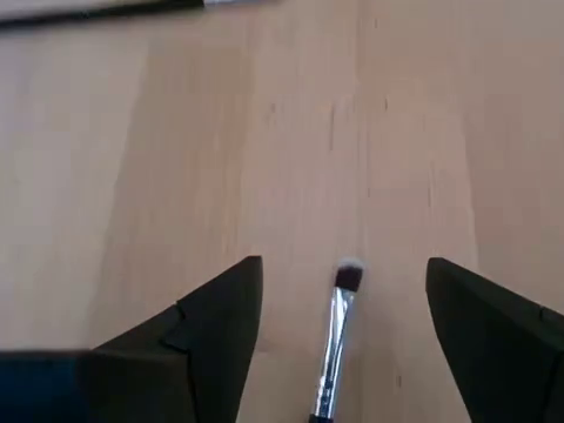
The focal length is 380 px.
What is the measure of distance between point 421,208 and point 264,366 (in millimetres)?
84

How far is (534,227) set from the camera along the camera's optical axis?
0.15 metres

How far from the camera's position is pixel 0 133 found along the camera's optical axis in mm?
162

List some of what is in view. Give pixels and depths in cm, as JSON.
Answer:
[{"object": "thin brush", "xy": [338, 324], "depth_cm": 13.4}]

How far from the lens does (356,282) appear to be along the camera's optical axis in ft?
0.46

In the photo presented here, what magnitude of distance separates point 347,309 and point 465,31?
149 millimetres

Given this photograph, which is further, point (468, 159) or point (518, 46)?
point (518, 46)

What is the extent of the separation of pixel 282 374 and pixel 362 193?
0.242 feet

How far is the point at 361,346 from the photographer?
0.13 m

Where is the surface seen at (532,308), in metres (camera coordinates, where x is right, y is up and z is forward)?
(0.049, -0.019, 0.070)

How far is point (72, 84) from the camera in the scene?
17.0cm

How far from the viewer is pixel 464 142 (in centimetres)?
16.0

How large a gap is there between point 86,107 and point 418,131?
0.14 m

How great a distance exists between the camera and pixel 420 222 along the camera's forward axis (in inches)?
5.81

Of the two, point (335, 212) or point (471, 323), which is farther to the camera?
point (335, 212)

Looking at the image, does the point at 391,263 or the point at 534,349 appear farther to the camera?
the point at 391,263

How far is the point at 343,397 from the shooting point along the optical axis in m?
0.13

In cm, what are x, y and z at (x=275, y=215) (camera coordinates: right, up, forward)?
(-0.2, -0.2, 14.9)
